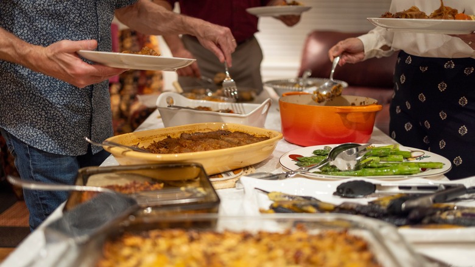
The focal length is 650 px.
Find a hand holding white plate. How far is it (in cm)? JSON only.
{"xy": [136, 61], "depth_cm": 125.2}
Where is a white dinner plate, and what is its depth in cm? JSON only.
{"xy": [419, 152], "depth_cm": 138.6}
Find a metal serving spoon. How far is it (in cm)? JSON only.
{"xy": [330, 160], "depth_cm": 129.9}
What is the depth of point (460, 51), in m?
1.500
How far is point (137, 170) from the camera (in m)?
1.164
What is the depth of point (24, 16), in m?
1.396
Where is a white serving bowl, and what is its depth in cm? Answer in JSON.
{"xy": [210, 116], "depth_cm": 161.0}
